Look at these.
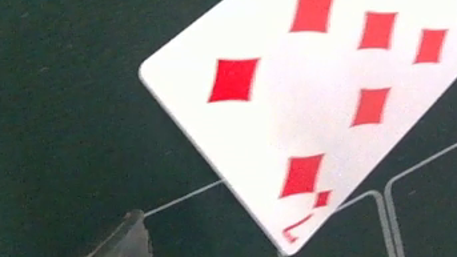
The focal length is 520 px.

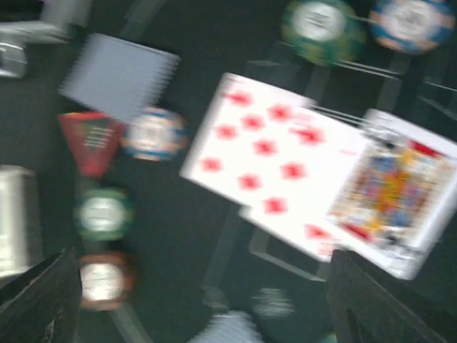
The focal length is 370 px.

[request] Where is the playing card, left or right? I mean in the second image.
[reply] right
